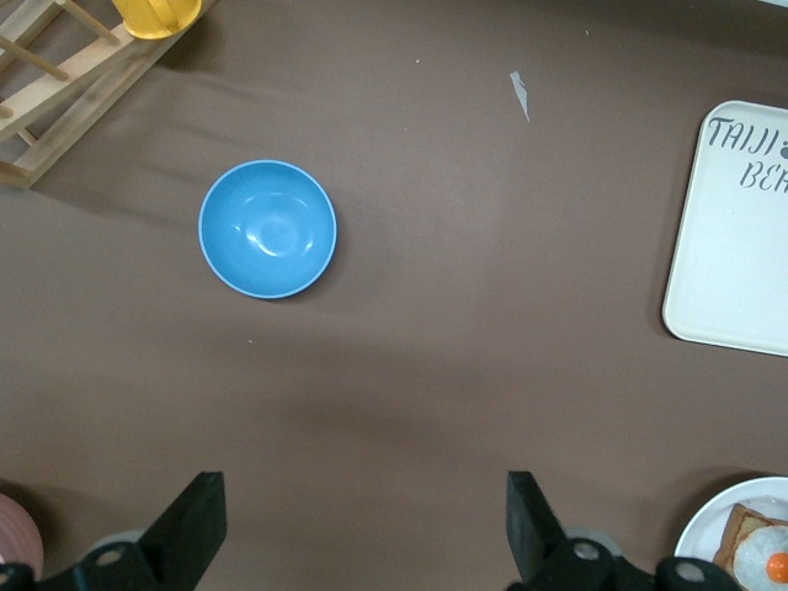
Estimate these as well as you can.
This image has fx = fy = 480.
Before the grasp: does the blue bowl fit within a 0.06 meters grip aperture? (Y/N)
N.

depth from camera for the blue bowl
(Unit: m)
0.501 meters.

